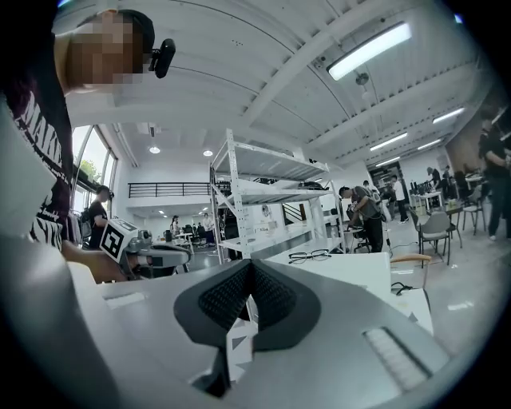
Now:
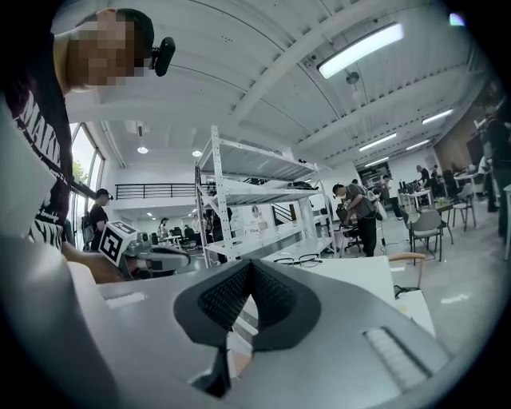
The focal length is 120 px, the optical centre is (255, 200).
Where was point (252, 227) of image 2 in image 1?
[262, 226]
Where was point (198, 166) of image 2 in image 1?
[212, 167]
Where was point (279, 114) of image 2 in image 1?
[290, 115]
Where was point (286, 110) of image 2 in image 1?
[296, 111]
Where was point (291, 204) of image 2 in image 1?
[301, 203]
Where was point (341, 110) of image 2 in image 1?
[351, 110]
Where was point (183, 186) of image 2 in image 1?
[194, 185]
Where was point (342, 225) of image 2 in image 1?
[349, 226]
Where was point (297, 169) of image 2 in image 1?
[308, 170]
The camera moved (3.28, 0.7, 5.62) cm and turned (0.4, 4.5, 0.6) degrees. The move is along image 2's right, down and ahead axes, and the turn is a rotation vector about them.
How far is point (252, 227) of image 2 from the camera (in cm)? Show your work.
Match in image 1: (262, 226)
Lens distortion: small
With the camera's turn undone = (262, 226) rotated by (-0.4, -4.5, -0.6) degrees = (253, 227)
Shift in x = 253 - 252 = 1 px, too small to triangulate
Estimated depth ~ 483.3 cm
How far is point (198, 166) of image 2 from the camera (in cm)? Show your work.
Match in image 1: (212, 167)
Lens distortion: small
With the camera's turn undone = (212, 167) rotated by (-0.4, -4.5, -0.6) degrees = (201, 167)
Shift in x = 201 - 198 = 3 px, too small to triangulate
Estimated depth ~ 128.9 cm
